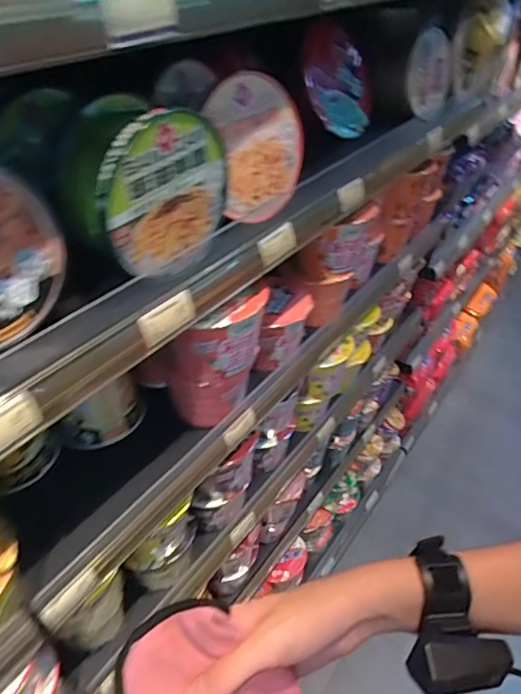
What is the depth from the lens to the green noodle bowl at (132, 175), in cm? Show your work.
Edges: (135, 95), (135, 276)
Real span across the view ≈ 17.9 cm
Span in pixels = 276 − 95 = 181 px
Focal length ≈ 500 px
Depth = focal length × real span ÷ span in pixels = 500 × 17.9 ÷ 181 = 49.4 cm
